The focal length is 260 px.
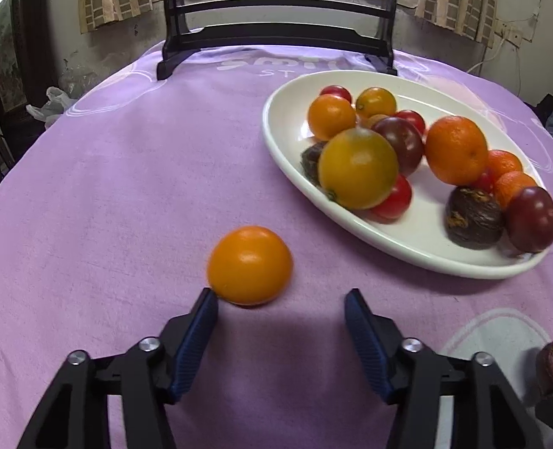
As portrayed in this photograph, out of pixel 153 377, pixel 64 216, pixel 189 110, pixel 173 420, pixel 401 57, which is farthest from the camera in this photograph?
pixel 401 57

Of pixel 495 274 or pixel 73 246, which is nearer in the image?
pixel 495 274

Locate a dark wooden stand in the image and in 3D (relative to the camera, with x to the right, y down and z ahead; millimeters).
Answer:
(276, 34), at (-2, -299, 331)

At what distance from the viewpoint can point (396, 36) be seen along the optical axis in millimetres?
746

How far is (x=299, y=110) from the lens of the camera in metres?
0.207

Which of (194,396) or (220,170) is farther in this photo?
(220,170)

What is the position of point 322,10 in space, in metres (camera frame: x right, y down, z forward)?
(0.166, -0.803, 0.722)

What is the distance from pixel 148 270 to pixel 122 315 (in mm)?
29

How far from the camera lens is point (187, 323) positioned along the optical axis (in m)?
0.088

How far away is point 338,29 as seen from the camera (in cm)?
31.5

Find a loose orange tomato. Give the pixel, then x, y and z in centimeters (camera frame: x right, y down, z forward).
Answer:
(249, 265), at (-1.1, 1.6, 10.3)

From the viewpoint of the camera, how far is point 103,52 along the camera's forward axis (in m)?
0.811

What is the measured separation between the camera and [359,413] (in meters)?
0.088

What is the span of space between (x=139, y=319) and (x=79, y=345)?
42mm

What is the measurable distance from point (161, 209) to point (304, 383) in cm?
13.0

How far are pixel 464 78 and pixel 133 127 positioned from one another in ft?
1.872

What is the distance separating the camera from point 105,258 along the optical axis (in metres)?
0.132

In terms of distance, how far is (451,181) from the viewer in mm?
134

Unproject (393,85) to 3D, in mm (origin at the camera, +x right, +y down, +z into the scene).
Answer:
(132, -158, 244)

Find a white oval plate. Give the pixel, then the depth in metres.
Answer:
[285, 129], 0.184 metres
